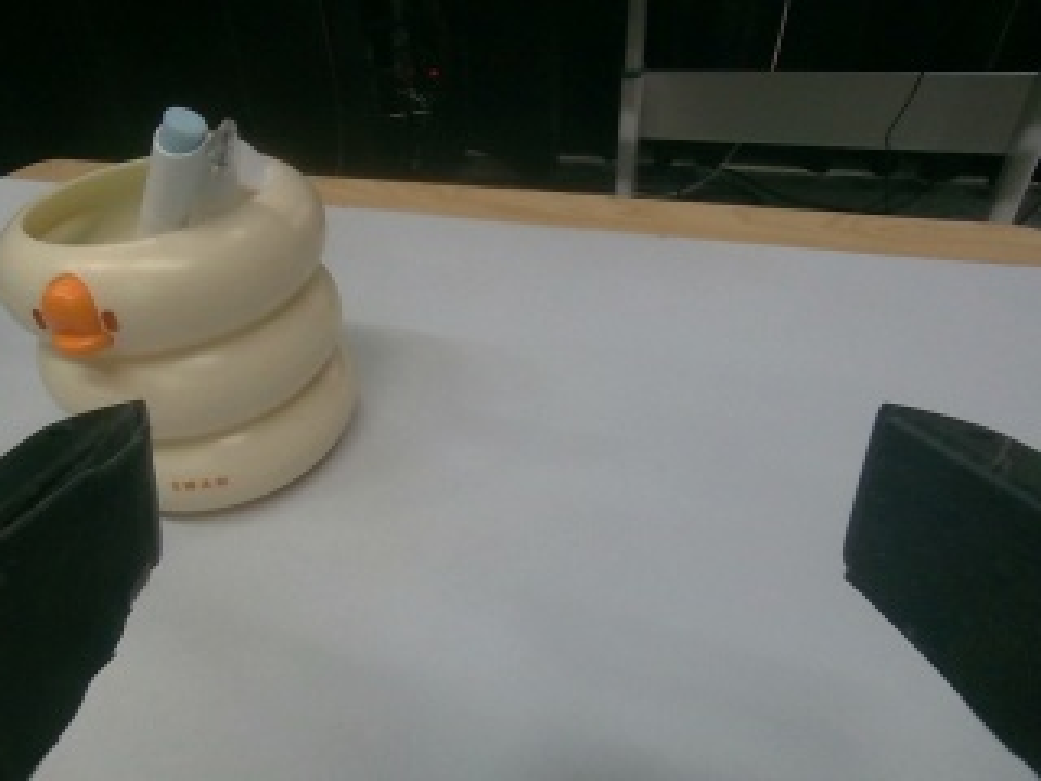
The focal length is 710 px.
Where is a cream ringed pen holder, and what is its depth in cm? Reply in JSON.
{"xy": [183, 317], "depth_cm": 19.7}
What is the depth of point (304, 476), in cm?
25.6
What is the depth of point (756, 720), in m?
0.171
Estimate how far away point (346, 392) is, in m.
0.259
